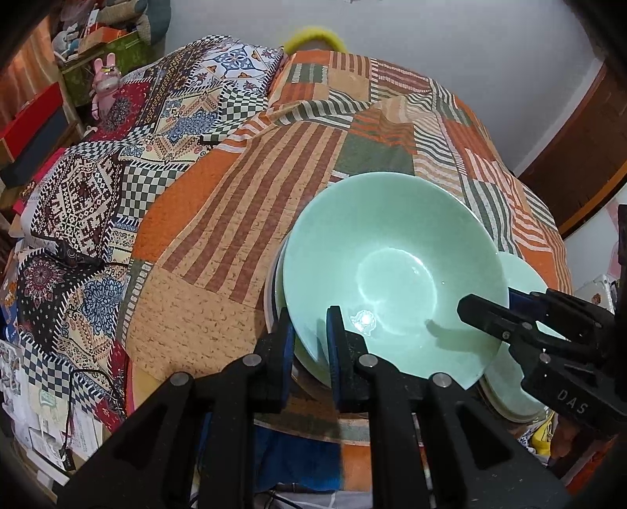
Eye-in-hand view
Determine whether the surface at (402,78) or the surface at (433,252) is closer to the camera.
the surface at (433,252)
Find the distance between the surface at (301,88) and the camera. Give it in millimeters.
434 mm
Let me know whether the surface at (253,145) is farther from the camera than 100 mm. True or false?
true
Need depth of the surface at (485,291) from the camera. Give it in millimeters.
134 mm
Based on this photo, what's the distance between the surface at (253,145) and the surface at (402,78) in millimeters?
569 mm
